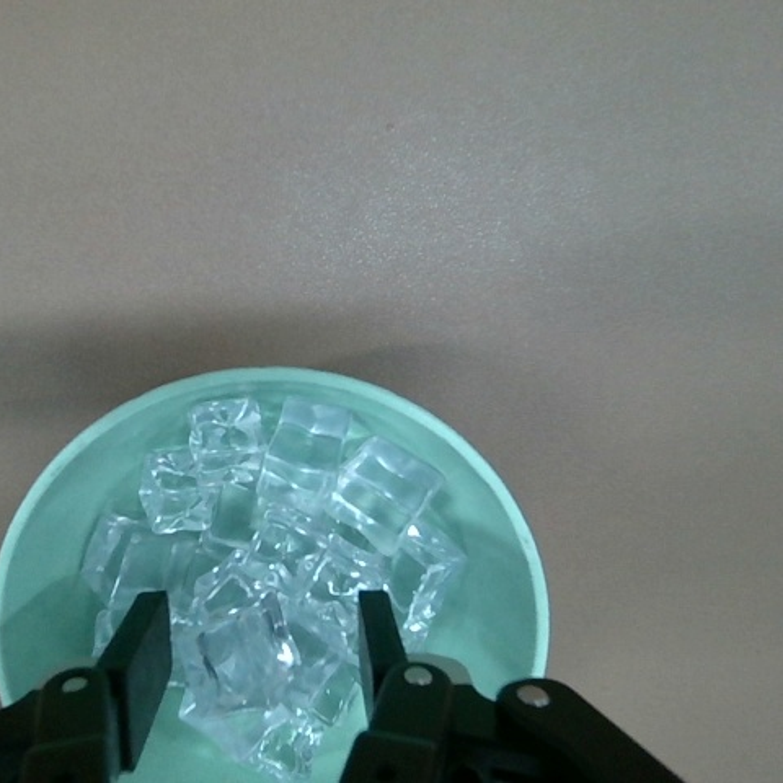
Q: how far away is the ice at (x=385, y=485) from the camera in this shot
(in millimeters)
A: about 166mm
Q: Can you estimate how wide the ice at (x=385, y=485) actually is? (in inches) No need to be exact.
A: about 1in
